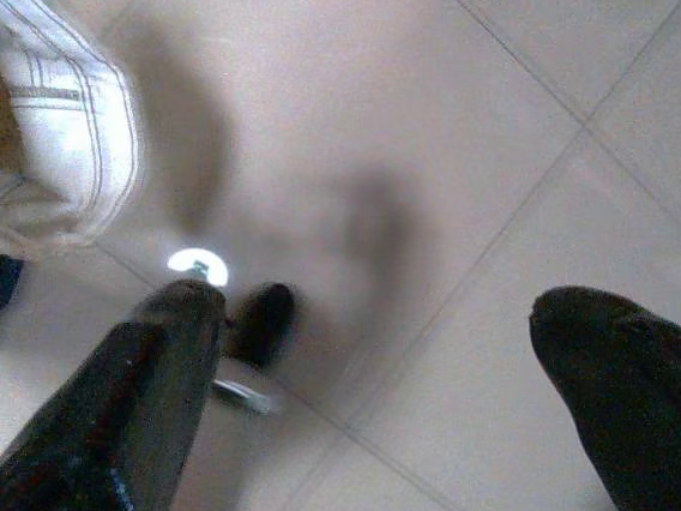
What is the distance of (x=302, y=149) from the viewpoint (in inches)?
24.31

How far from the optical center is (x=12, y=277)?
51.8 centimetres

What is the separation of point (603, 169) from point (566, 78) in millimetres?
142

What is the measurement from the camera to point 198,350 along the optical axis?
8.4 cm

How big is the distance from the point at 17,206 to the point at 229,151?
0.325 m

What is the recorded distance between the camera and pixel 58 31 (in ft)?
0.996

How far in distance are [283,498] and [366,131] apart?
0.508m

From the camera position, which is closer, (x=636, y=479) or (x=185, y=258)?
(x=636, y=479)

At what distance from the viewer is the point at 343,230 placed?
2.081 ft

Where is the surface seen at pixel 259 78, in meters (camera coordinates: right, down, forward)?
(-0.101, -0.221, 0.608)

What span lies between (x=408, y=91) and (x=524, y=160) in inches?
7.34

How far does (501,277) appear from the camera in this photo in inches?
26.18

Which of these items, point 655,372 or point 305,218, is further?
point 305,218

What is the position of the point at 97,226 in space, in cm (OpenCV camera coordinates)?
(-16.8, -2.0, 33.7)

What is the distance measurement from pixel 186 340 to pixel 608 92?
776 mm

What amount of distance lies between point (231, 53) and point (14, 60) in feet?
1.083

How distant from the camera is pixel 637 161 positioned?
0.710m

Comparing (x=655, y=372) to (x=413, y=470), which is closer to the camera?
(x=655, y=372)

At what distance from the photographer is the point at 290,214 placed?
0.624m

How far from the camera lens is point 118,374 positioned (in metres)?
0.065

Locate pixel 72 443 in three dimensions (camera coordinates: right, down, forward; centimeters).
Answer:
(-3.2, 2.2, 5.7)
